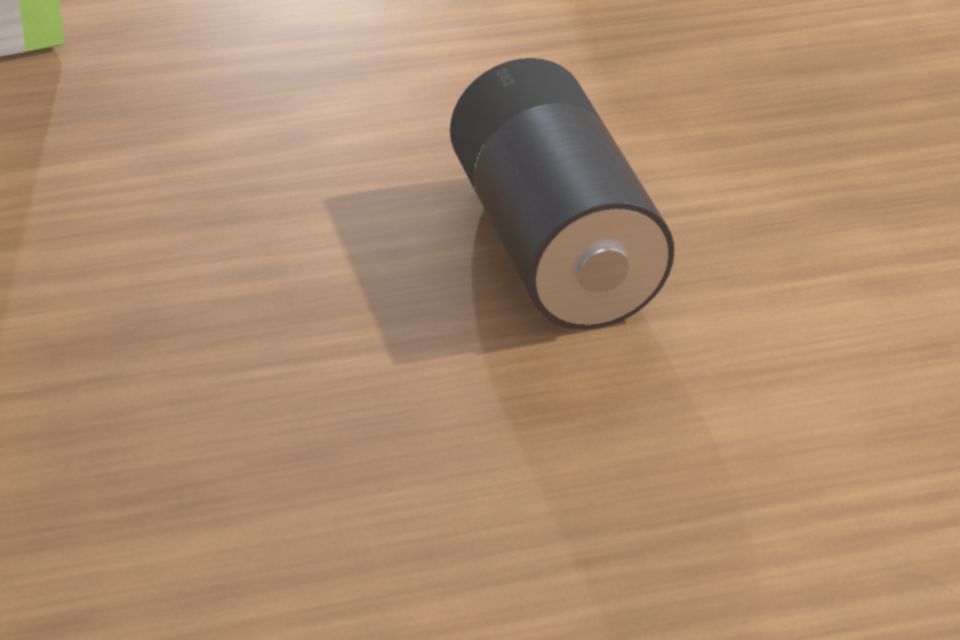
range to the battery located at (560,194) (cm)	50.6
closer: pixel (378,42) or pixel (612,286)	pixel (612,286)
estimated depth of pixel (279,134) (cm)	58.2
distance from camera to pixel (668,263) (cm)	51.5
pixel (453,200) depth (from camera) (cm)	56.0
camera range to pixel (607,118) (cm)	58.7
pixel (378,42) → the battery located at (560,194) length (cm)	12.6
